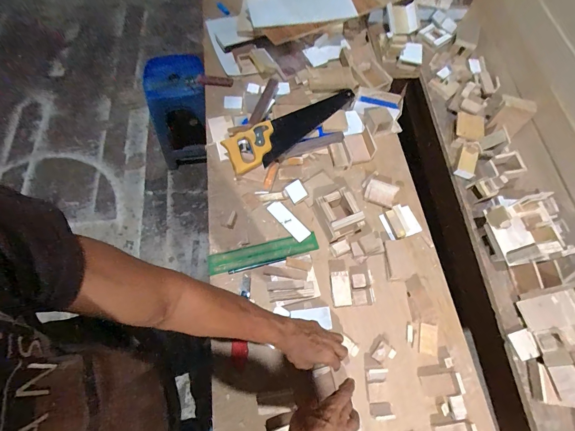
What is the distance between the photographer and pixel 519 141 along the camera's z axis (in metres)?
0.785

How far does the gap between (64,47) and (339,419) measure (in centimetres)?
194.6

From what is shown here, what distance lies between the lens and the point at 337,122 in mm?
801

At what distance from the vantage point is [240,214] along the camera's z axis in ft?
2.382

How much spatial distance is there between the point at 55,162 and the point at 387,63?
1.789m

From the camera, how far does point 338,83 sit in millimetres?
853

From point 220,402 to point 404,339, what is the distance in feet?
1.288

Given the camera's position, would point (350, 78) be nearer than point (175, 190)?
Yes

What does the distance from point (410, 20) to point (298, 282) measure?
866 millimetres

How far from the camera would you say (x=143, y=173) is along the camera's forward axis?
5.227ft

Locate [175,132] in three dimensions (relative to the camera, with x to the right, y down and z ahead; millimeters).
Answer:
(-625, -465, 1664)

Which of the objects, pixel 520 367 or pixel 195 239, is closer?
pixel 520 367

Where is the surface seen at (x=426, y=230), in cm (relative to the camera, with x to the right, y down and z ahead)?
(33.6, 3.5, 72.0)

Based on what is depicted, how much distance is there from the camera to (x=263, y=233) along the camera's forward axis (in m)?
0.709

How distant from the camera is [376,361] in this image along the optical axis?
60.6 cm

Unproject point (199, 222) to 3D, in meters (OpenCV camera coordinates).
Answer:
(-0.454, 0.036, 1.528)

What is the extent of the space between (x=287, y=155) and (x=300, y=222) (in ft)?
0.604

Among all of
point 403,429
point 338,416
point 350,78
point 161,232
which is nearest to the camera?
point 338,416

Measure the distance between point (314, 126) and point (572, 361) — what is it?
72.6 centimetres

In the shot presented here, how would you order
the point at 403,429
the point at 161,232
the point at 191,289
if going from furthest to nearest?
the point at 161,232, the point at 403,429, the point at 191,289

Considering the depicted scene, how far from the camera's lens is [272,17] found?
36.08 inches

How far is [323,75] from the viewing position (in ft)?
2.810

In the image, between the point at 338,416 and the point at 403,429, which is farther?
the point at 403,429
